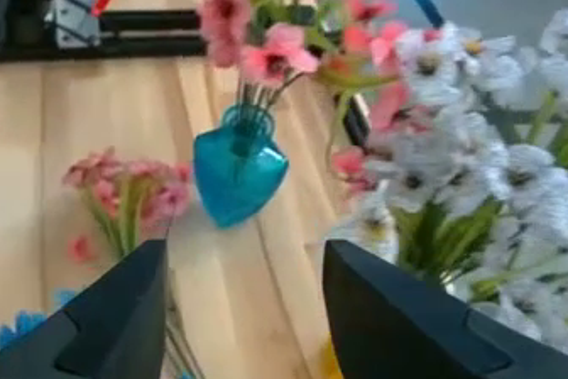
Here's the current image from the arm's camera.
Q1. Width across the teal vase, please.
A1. 3.3 in

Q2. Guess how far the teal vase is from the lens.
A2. 19.2 in

